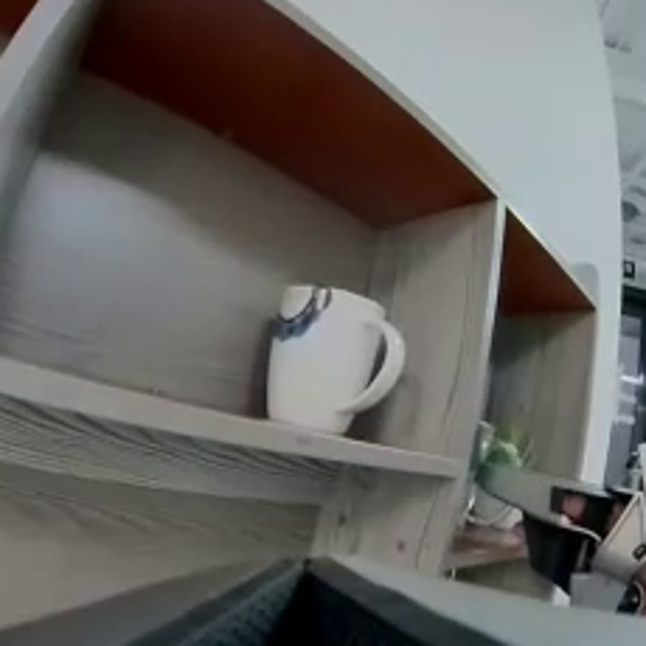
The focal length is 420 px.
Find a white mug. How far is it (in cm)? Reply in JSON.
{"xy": [327, 335], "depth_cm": 27.4}
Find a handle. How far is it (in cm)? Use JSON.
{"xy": [383, 386], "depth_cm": 26.5}
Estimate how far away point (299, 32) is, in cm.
19.6
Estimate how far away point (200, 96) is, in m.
0.257
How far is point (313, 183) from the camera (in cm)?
33.9
